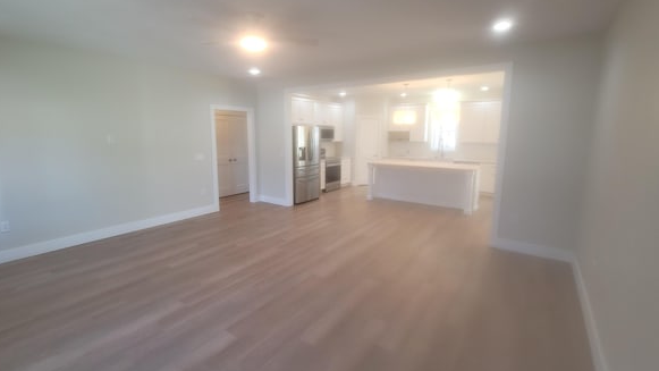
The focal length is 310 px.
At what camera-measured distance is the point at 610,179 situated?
8.33 feet

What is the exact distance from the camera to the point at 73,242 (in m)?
4.34

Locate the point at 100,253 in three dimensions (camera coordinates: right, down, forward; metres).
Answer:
(-3.09, 0.91, 4.07)

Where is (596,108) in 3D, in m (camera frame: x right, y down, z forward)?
(2.97, -0.87, 3.56)

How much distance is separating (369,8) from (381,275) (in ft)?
8.96

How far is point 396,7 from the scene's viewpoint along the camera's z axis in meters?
2.76

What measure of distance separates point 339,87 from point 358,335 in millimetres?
4550

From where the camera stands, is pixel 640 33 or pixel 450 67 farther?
pixel 450 67

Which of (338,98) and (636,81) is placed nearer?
(636,81)

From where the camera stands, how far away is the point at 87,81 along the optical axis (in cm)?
427

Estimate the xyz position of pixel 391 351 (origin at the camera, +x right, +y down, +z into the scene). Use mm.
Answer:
(452, 1214, 2320)

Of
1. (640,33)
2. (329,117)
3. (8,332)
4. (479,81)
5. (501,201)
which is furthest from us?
(329,117)

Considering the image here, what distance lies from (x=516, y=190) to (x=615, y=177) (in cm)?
189

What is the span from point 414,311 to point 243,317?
5.01 ft

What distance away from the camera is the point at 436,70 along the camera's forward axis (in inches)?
182

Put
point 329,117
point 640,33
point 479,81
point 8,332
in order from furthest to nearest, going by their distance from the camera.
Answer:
point 329,117, point 479,81, point 8,332, point 640,33

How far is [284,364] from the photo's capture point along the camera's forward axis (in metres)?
2.16

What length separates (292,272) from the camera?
357 centimetres

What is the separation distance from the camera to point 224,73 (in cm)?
580

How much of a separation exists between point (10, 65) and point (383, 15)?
4473mm

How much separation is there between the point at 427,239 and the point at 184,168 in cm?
444

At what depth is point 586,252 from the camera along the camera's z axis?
10.5 feet

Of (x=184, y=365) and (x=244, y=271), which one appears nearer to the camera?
(x=184, y=365)
